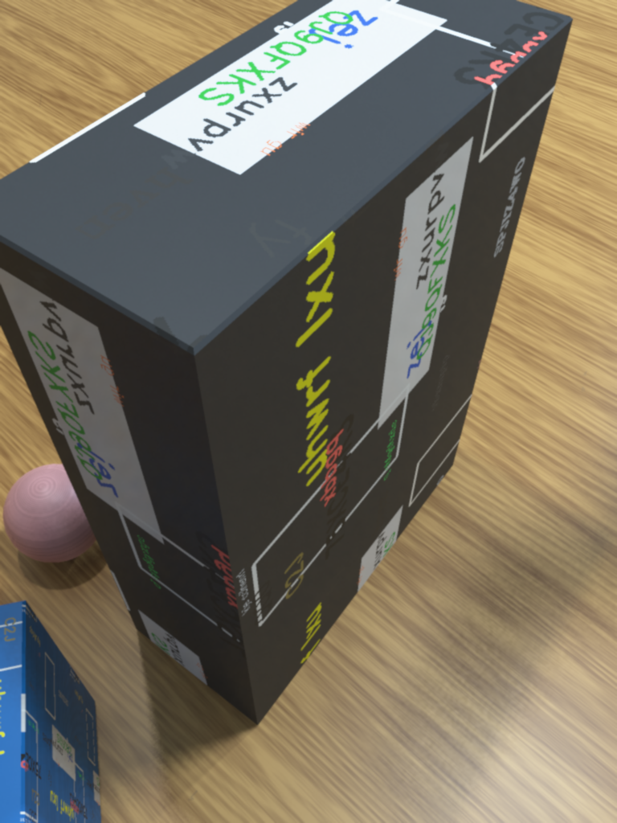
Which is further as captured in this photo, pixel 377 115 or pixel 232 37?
pixel 232 37

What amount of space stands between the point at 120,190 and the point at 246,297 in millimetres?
42

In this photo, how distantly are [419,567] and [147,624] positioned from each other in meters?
0.121

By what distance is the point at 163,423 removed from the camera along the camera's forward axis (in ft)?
0.515

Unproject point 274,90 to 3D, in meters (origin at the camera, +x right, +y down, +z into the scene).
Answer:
(-0.008, -0.076, 0.181)

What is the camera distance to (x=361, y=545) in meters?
0.296

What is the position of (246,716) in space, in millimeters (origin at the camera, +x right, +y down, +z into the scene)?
(-25, 121, 301)

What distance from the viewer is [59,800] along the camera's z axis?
0.743 feet

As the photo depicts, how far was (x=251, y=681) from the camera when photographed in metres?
0.259

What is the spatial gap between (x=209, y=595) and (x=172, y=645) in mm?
91

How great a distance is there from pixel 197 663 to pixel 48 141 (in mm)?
415

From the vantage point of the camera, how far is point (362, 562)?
0.313 metres

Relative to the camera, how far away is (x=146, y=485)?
19.0 cm

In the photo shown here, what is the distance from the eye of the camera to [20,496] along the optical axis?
0.316 meters

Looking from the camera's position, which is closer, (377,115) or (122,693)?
(377,115)

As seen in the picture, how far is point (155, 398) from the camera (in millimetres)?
151

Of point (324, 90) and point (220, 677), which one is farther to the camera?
point (220, 677)
